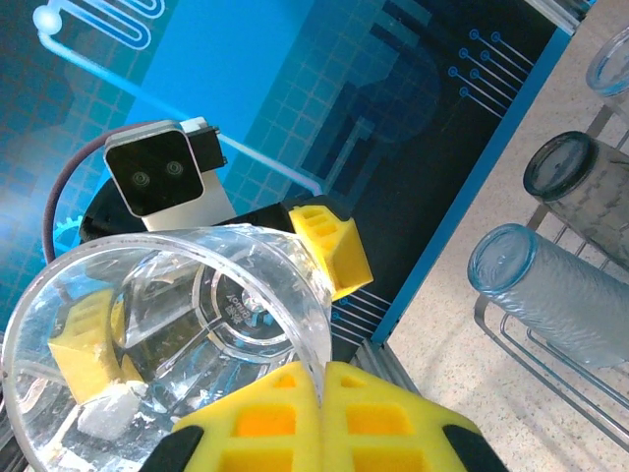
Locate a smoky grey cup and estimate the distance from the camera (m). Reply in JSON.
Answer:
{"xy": [580, 188], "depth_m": 0.297}

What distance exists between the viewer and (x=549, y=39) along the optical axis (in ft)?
2.359

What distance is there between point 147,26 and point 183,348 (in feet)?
2.154

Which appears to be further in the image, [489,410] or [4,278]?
[4,278]

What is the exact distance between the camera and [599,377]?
1.200ft

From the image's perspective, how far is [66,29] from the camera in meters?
0.601

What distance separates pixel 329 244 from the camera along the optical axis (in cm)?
17.3

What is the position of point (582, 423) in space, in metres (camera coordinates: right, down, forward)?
(0.252, 0.173, 0.360)

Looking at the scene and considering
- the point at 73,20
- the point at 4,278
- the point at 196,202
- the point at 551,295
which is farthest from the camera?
the point at 4,278

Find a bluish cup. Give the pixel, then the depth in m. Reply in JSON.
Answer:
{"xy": [550, 295], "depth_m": 0.300}

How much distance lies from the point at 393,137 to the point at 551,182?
43.9cm

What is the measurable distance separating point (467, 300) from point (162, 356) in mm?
536

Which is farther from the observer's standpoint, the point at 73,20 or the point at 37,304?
the point at 73,20

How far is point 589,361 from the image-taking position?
34.4cm

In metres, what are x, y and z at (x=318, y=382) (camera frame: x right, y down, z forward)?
(0.001, 0.029, 0.080)

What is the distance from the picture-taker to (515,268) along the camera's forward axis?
301mm

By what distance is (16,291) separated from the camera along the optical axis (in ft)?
2.277

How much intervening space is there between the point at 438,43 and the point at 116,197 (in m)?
0.643

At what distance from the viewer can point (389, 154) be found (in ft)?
2.389
